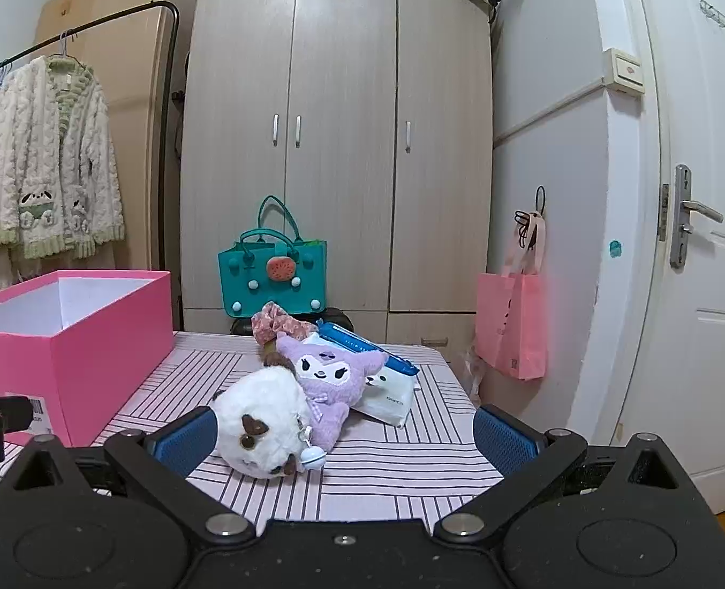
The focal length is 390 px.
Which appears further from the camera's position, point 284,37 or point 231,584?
point 284,37

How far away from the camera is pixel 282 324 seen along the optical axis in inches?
18.83

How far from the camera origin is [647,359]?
72.3 centimetres

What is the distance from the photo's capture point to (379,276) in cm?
133.9

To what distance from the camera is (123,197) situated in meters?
1.258

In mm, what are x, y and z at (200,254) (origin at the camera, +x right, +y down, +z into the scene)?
(-532, -137, 1238)

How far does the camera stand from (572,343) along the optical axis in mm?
814

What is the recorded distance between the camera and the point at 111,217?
1137mm

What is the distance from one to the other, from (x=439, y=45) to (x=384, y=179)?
0.548m

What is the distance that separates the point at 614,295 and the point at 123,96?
1678mm

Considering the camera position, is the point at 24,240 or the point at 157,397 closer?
the point at 157,397

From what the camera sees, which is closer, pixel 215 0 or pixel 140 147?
pixel 215 0

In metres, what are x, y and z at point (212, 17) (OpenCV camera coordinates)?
(-0.500, -0.977, 1.068)

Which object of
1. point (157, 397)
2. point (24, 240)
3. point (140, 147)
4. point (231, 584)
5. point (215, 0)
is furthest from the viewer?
point (140, 147)

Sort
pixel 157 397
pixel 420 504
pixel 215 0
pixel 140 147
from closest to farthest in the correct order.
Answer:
pixel 420 504, pixel 157 397, pixel 215 0, pixel 140 147

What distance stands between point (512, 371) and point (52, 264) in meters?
1.553

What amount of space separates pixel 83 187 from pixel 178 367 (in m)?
1.016

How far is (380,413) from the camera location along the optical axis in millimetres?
372

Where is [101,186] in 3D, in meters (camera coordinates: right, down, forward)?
(-0.871, -0.381, 1.100)

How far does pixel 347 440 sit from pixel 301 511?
4.08 inches

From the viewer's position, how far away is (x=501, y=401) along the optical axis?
3.852ft

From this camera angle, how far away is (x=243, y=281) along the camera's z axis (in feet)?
3.610

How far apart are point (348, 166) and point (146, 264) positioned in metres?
0.816
